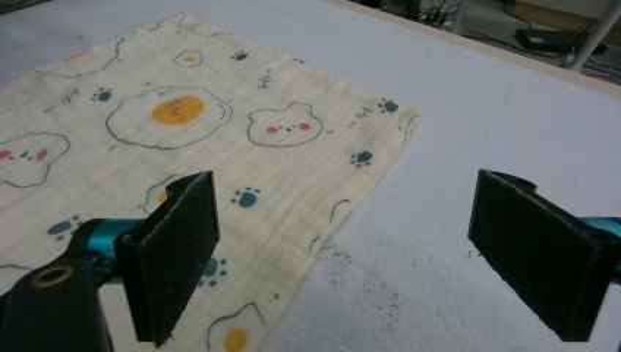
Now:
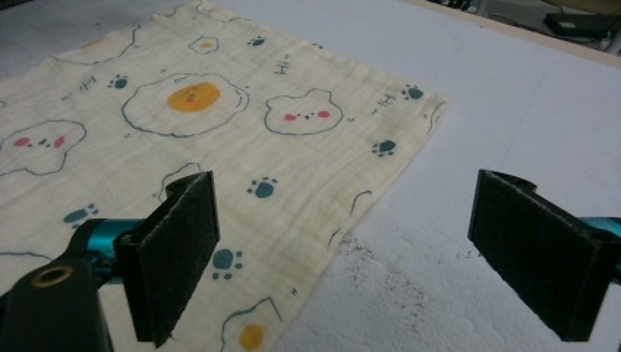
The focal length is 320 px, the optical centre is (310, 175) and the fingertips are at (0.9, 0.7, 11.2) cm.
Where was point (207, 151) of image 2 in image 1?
[191, 163]
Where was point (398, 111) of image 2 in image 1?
[374, 123]
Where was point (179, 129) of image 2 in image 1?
[163, 141]
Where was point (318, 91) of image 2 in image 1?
[299, 104]
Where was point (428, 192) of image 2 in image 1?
[402, 200]
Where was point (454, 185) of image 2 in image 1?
[427, 193]
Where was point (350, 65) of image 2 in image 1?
[330, 79]
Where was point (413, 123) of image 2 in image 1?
[389, 135]
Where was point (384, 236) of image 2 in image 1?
[361, 242]
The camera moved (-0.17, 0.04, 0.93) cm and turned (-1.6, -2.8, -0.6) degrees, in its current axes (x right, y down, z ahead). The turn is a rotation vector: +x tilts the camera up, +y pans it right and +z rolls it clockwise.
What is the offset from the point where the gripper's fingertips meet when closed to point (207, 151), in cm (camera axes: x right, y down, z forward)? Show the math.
Same point in image 1: (191, 163)
Lens distortion: small
Without the rotation = (191, 163) rotated by (1.6, 2.8, 0.6) degrees = (209, 153)
Disparity in x = 209 - 207 = 2 px, too small to triangulate
Depth by eye ≈ 20.1 cm
Right of the camera = (x - centre x) × depth / focal length = (207 - 310) × 20.1 / 320 = -6.5 cm
Down from the camera = (y - centre y) × depth / focal length = (151 - 175) × 20.1 / 320 = -1.5 cm
Offset = (right, down, depth) - fingertips = (-6.5, -1.5, 20.1) - (0.9, 0.7, 11.2) = (-7.4, -2.2, 8.9) cm
Between the fingers? no
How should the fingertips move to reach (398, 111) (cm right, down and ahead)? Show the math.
Same point in image 1: (374, 123)
Lens distortion: small
Without the rotation = (374, 123) rotated by (1.6, 2.8, 0.6) degrees = (391, 114)
Disparity in x = 391 - 398 = -7 px, too small to triangulate
Depth by eye ≈ 23.0 cm
Right of the camera = (x - centre x) × depth / focal length = (398 - 310) × 23.0 / 320 = 6.3 cm
Down from the camera = (y - centre y) × depth / focal length = (111 - 175) × 23.0 / 320 = -4.6 cm
Offset = (right, down, depth) - fingertips = (6.3, -4.6, 23.0) - (0.9, 0.7, 11.2) = (5.4, -5.3, 11.8) cm
Between the fingers? no
